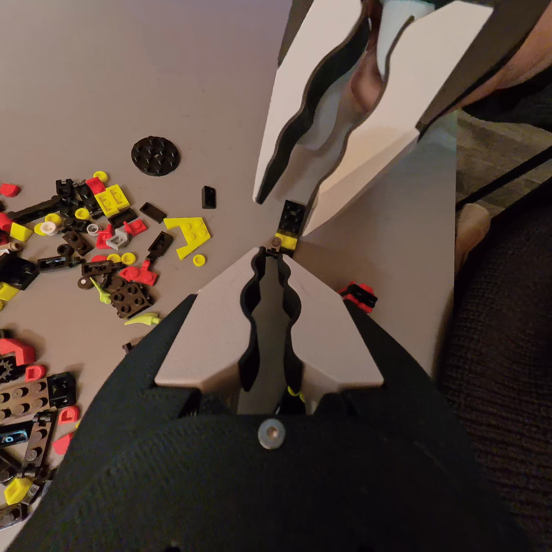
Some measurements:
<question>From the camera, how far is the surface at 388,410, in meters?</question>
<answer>0.058 meters</answer>
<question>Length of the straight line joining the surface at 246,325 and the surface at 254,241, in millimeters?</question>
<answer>98 millimeters</answer>
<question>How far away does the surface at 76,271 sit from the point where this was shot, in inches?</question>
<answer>5.7 inches</answer>
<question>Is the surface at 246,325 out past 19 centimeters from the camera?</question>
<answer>no</answer>
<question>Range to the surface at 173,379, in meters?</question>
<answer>0.065 meters</answer>
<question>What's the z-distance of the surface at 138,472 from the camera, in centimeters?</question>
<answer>4.4 centimeters</answer>
